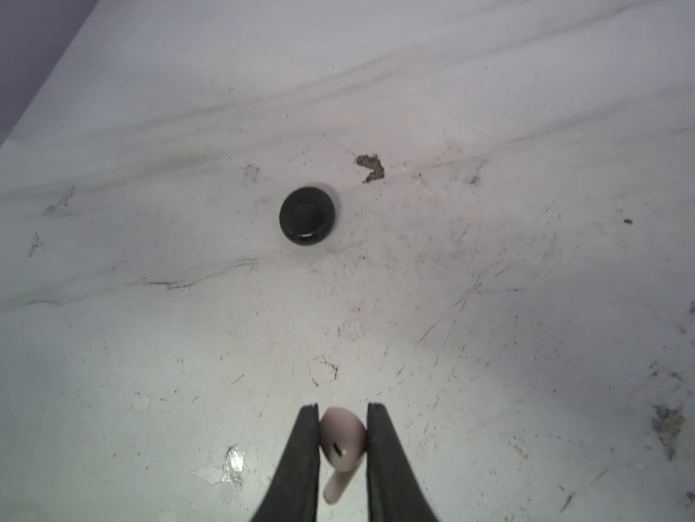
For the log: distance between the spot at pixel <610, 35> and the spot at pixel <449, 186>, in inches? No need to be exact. 7 inches or so.
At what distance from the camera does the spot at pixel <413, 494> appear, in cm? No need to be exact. Estimated at 6 centimetres.
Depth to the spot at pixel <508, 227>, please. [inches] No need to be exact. Close to 9 inches.
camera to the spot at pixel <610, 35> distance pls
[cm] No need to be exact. Close to 25 centimetres.
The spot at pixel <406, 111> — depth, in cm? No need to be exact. Its depth is about 28 centimetres.
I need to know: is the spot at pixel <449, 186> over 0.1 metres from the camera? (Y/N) Y.
